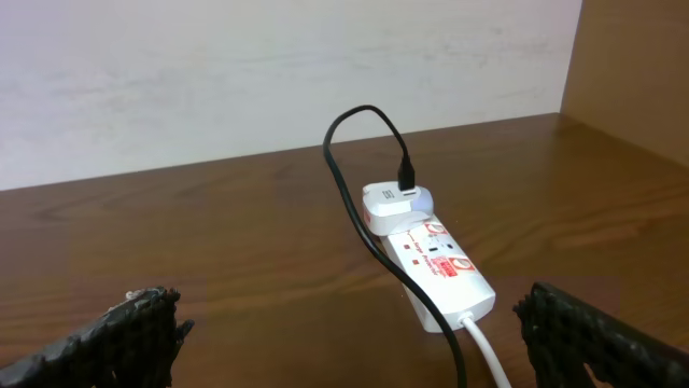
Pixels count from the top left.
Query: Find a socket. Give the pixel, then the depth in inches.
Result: column 432, row 259, 12.5 inches
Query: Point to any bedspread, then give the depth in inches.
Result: no bedspread in this image
